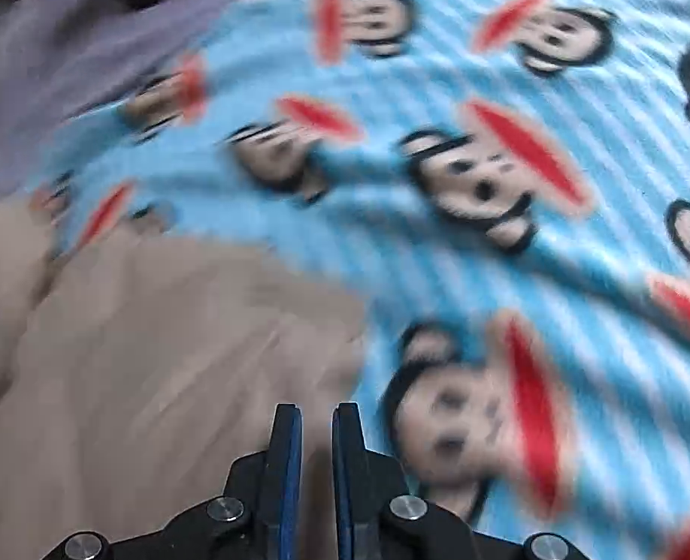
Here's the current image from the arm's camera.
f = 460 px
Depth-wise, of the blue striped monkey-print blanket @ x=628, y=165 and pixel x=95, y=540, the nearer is pixel x=95, y=540.
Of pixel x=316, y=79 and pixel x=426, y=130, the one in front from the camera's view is pixel x=426, y=130.
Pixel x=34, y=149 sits 0.394 m from the camera.
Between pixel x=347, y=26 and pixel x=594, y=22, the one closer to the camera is pixel x=594, y=22.
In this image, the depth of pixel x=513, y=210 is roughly 0.173 m.
